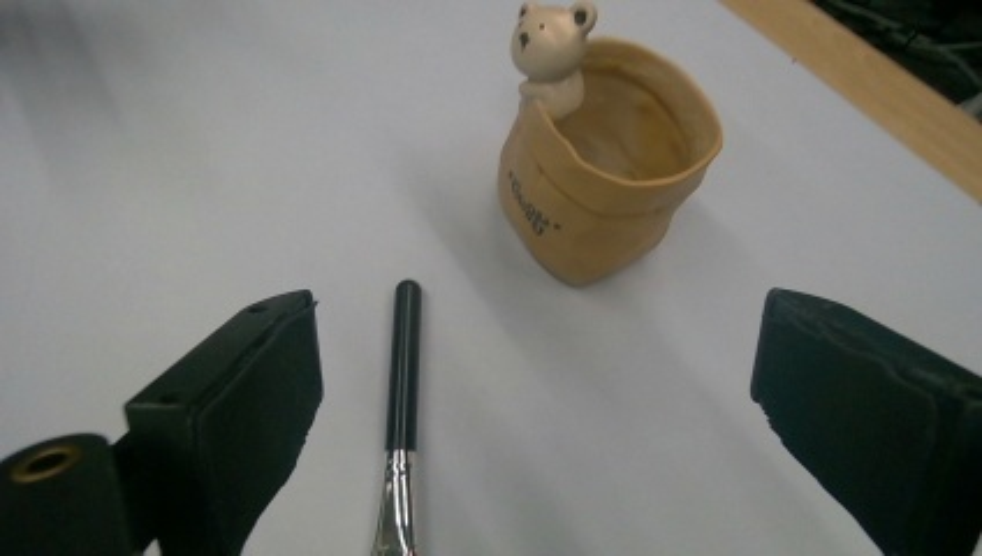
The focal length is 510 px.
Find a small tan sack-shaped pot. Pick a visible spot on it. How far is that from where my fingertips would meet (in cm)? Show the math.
Where the fingertips would meet: pixel (530, 307), depth ≈ 11.2 cm
Small tan sack-shaped pot: pixel (575, 209), depth ≈ 19.2 cm
Forward = object depth - fingertip depth = 19.2 - 11.2 = 8.0 cm
Right of the fingertips ≈ 2.4 cm
Down from the fingertips ≈ -3.2 cm
Total distance = sqrt(forward^2 + right^2 + down^2) = sqrt(8.0^2 + 2.4^2 + (-3.2)^2) = 8.9 cm
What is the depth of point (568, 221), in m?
0.198
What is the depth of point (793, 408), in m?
0.082
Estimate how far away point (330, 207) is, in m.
0.251
